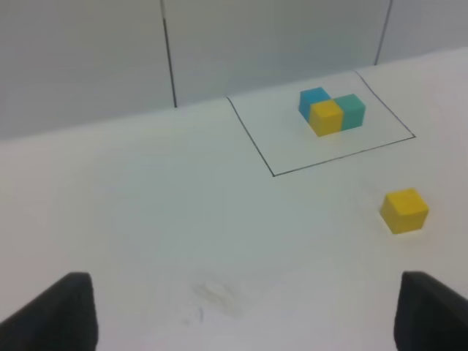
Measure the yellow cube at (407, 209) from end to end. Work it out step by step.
Real span: about 5.3 cm
Endpoints: (382, 216), (427, 205)
Span in pixels = sqrt((427 - 382)^2 + (216 - 205)^2) = 46 px
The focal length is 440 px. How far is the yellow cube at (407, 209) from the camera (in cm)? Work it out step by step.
Depth = focal length * real span / span in pixels = 440 * 5.3 / 46 = 50.7 cm
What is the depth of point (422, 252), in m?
0.513
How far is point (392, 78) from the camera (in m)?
0.768
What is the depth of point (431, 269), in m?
0.498
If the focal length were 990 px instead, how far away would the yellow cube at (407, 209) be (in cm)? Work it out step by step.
Depth = focal length * real span / span in pixels = 990 * 5.3 / 46 = 114.1 cm
